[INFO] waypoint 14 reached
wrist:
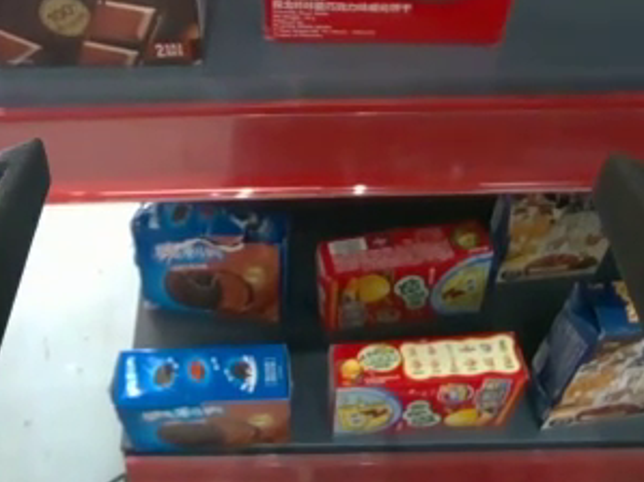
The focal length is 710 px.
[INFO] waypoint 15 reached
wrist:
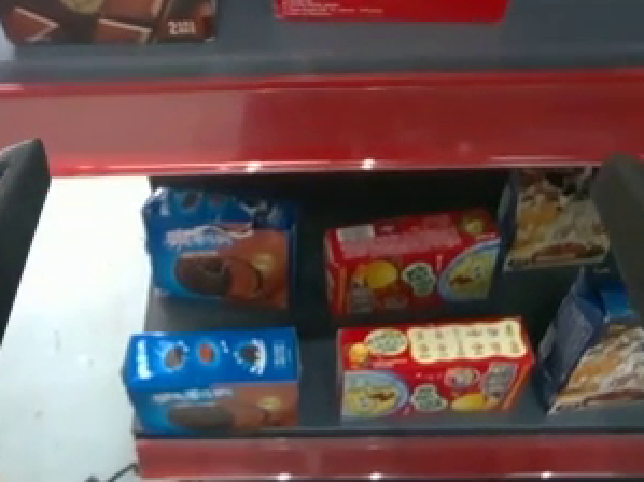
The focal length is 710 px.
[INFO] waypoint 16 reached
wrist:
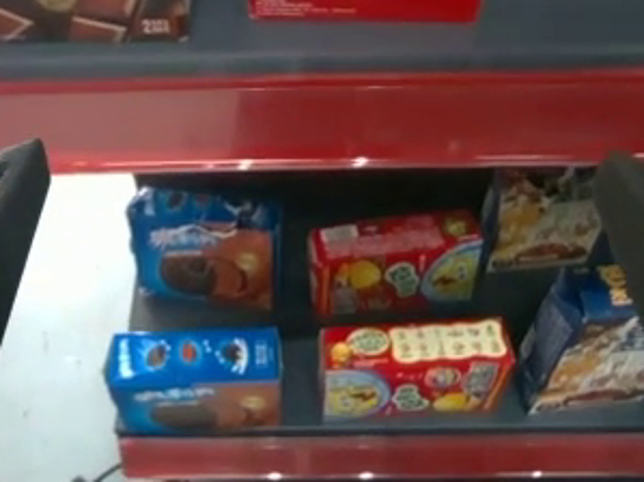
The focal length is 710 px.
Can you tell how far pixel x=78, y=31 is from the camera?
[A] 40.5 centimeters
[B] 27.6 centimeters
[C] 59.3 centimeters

B

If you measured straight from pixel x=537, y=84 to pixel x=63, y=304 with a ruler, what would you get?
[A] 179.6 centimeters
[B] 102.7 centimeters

B

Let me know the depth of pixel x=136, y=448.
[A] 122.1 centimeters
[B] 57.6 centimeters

B

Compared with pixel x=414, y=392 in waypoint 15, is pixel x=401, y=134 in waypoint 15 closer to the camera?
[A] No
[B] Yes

B

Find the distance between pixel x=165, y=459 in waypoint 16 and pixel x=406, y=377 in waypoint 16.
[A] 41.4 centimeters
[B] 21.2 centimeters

B

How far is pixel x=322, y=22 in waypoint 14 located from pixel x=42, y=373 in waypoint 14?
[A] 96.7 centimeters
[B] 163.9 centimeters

A

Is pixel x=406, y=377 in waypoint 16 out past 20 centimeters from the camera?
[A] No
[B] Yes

B

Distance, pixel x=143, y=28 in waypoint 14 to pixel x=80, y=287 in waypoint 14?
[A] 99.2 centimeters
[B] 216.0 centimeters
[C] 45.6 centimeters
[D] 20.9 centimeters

A

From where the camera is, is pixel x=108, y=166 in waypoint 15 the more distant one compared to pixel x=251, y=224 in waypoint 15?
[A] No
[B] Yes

A

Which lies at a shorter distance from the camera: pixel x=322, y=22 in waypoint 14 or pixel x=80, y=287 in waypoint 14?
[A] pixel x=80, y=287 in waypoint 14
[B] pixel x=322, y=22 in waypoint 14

B

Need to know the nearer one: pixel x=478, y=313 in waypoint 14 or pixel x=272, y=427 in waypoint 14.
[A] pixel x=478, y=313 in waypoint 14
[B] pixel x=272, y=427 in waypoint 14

B

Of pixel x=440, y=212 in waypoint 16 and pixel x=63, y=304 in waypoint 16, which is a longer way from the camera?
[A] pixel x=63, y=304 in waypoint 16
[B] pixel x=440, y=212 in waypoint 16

A

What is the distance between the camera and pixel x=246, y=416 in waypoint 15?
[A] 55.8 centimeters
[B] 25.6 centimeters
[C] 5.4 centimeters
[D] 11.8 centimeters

A

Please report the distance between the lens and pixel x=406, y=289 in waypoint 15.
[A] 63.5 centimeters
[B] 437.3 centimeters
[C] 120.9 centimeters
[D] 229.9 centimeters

A

